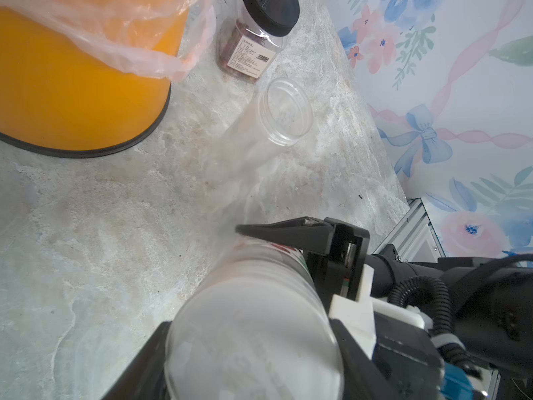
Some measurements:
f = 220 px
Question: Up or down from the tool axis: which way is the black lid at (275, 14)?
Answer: Up

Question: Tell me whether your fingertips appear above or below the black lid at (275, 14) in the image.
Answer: Below

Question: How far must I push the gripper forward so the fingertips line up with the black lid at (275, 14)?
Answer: About 301 mm

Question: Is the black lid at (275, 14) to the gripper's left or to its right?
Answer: Right

